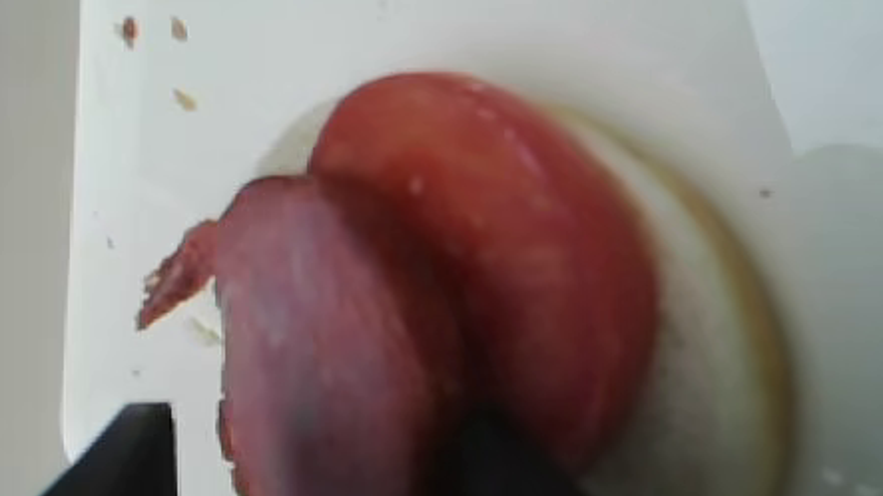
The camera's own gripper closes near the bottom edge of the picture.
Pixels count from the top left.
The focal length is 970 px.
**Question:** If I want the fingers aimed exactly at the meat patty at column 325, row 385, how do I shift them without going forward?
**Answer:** 0.001 m to the right / 0.011 m up

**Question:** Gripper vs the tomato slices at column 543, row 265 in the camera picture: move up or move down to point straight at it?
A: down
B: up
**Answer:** B

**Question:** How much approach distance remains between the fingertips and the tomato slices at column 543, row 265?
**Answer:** 0.009 m

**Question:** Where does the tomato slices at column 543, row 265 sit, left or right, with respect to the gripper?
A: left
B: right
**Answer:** B

